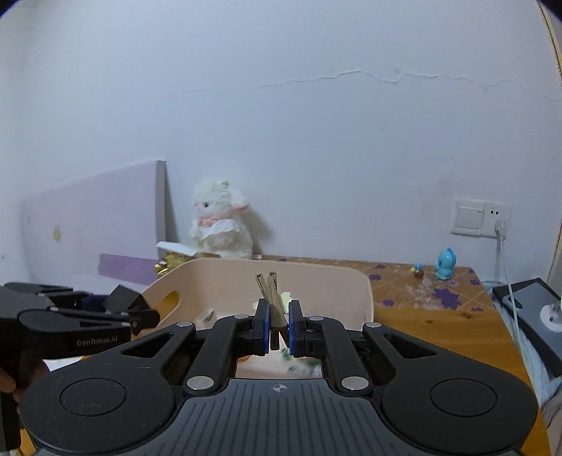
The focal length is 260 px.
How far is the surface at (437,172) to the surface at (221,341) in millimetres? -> I'd say 597 millimeters.
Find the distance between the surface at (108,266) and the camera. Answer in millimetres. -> It's roughly 805 millimeters from the lens.
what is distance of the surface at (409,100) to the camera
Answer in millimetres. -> 460 millimeters from the camera.
